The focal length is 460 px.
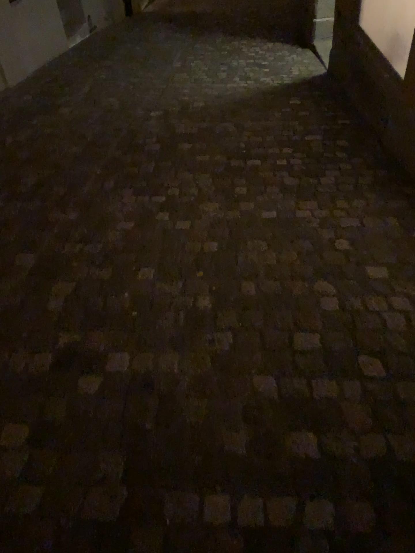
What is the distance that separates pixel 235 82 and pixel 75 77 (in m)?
1.75

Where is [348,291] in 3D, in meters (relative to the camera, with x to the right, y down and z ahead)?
(0.57, 0.08, 1.86)

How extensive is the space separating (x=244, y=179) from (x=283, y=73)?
2570 millimetres

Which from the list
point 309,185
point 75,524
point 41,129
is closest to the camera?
point 75,524

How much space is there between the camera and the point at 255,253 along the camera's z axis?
2.12 meters

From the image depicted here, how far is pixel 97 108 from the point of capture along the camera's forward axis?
4004 millimetres

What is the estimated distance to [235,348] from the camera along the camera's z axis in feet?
5.42

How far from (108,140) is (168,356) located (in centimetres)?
223

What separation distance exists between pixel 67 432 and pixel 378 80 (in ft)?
9.43

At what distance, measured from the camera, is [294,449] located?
132 centimetres

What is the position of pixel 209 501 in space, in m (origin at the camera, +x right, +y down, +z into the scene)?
(0.01, 0.60, 1.20)

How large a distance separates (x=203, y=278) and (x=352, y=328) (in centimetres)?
65

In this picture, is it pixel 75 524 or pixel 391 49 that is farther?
pixel 391 49

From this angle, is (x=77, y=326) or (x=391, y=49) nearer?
(x=77, y=326)

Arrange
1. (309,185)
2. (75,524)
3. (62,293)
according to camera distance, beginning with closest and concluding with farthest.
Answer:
(75,524), (62,293), (309,185)

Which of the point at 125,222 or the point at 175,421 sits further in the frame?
the point at 125,222

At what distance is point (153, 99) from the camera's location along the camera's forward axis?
4.17m

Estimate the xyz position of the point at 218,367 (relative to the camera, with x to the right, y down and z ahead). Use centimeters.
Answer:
(4, 33, 159)

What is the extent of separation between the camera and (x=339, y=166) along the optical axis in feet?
9.27

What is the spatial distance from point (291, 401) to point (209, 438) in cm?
29

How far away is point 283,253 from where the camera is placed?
211 centimetres

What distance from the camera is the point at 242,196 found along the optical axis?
2574 mm

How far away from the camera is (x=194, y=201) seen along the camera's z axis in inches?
101
